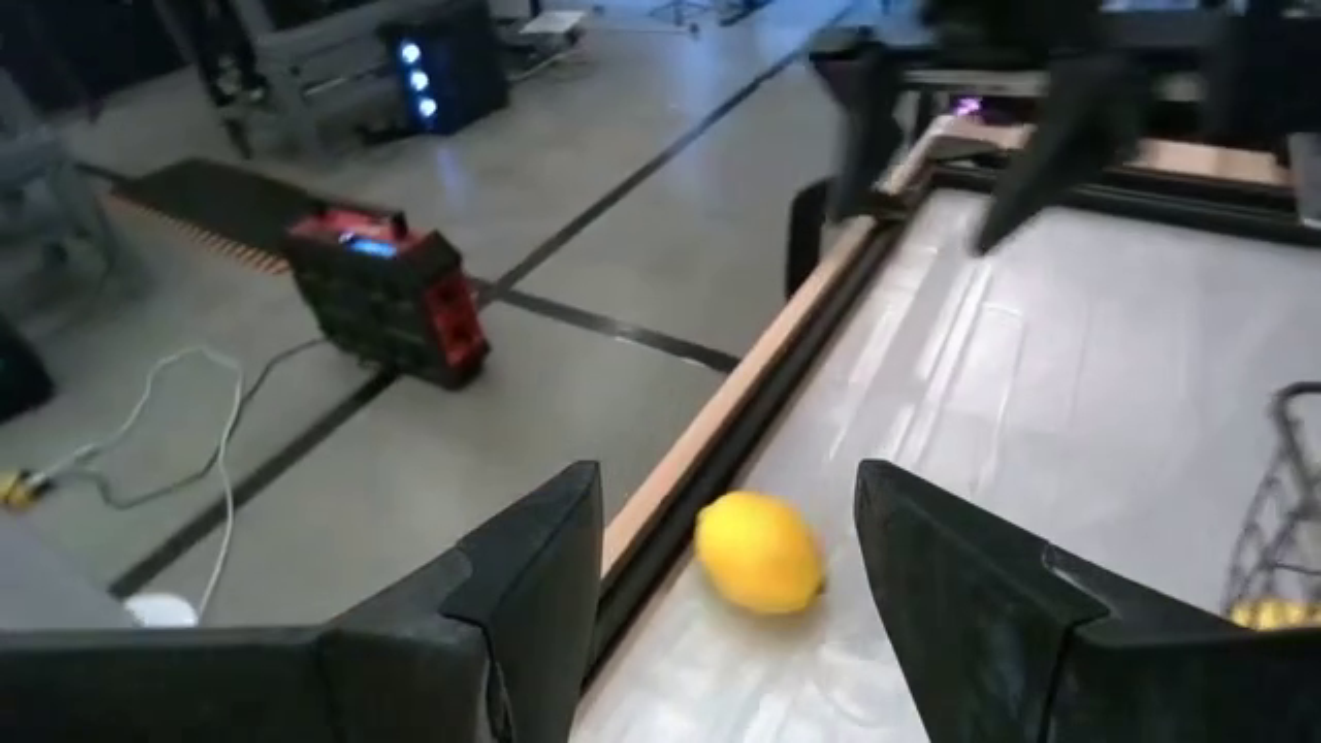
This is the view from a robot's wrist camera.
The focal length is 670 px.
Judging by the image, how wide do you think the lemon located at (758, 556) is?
That'd be about 5.8 cm.
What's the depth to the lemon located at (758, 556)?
Roughly 30.7 cm.
